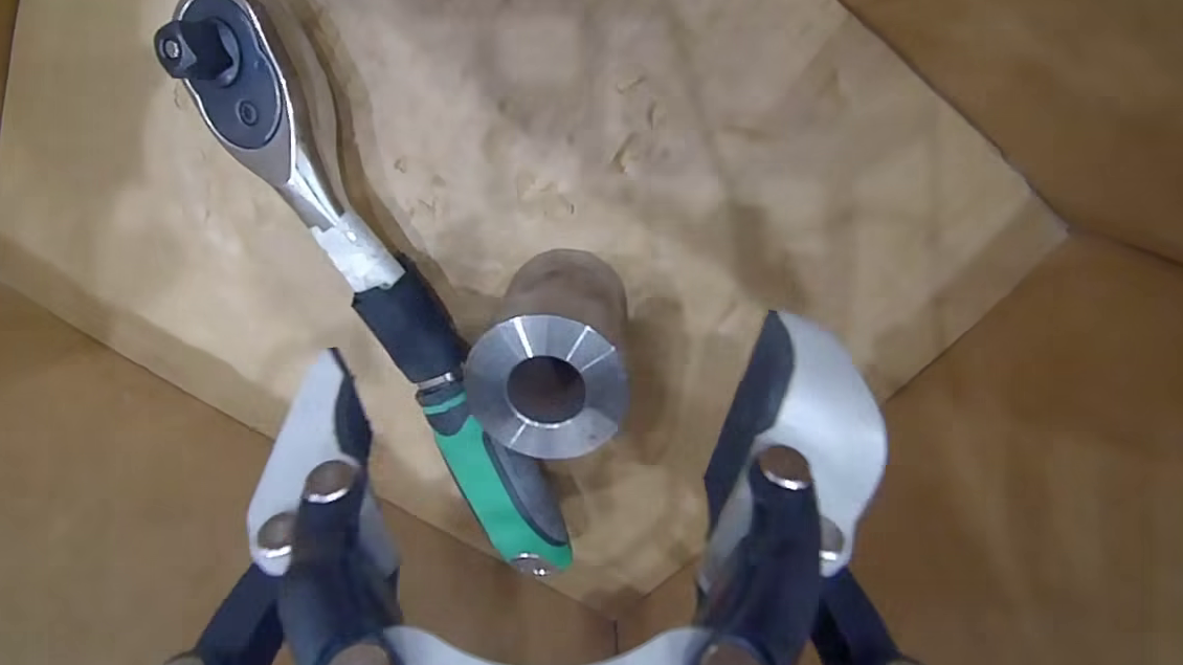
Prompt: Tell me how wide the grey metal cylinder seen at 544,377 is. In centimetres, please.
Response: Somewhere near 3.6 centimetres.

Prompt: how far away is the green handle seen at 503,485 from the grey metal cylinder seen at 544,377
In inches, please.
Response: Best guess: 2.5 inches.

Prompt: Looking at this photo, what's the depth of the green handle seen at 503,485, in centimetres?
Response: Somewhere near 17.0 centimetres.

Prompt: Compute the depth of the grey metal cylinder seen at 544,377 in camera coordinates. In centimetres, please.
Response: Approximately 12.6 centimetres.

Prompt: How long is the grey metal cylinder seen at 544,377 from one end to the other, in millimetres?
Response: I'd say 57 millimetres.

